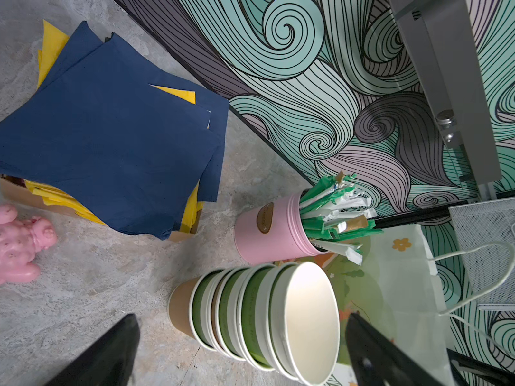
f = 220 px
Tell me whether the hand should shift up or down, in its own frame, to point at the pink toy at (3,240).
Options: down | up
down
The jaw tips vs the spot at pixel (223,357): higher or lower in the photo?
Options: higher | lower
higher
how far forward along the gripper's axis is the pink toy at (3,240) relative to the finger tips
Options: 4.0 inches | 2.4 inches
4.0 inches
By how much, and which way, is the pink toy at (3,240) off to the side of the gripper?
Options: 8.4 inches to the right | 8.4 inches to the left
8.4 inches to the left
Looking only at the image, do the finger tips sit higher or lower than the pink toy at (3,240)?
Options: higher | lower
lower
